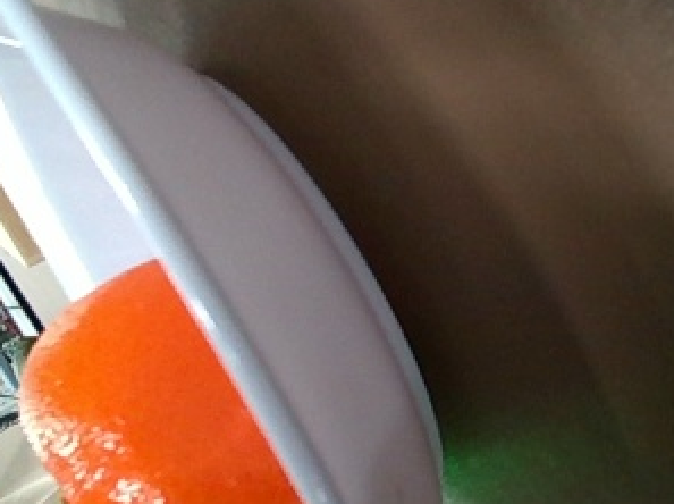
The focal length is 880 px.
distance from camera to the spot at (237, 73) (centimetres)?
17.8

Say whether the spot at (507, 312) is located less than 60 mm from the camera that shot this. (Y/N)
N

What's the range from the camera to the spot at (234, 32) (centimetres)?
16.8

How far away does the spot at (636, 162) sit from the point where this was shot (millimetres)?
92

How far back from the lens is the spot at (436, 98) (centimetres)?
12.0

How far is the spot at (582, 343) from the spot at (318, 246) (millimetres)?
39

